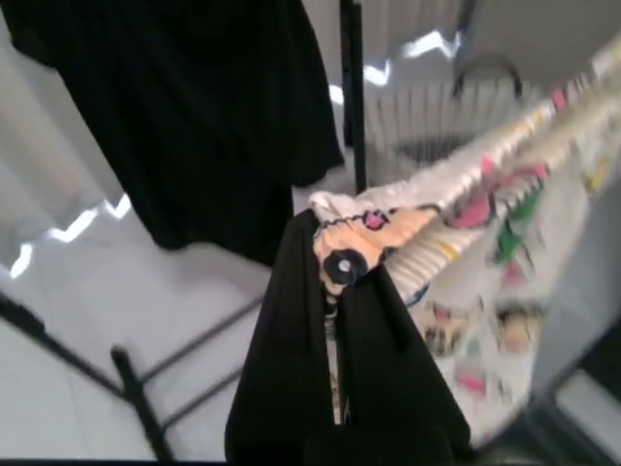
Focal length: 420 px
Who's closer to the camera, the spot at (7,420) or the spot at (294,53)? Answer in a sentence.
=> Of the spot at (7,420) and the spot at (294,53), the lower depth value goes to the spot at (294,53).
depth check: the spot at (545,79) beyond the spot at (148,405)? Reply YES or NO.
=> YES.
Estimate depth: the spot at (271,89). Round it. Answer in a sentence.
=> The range from the camera to the spot at (271,89) is 0.48 metres.
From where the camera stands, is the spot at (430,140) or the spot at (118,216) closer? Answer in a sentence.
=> Between the spot at (430,140) and the spot at (118,216), the one more in the foreground is the spot at (430,140).
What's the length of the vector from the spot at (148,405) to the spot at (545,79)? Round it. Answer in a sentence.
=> The spot at (545,79) lies at a distance from the spot at (148,405) of about 1.65 metres.
